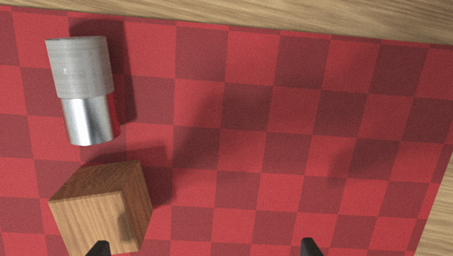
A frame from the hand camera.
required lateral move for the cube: Left.
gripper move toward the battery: Left 0.05 metres, then up 0.07 metres, then forward 0.02 metres.
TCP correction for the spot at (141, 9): Left 0.03 metres, then up 0.11 metres.
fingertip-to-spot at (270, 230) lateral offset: Right 0.04 metres.
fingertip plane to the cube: 0.01 metres.
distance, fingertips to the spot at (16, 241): 0.14 metres.
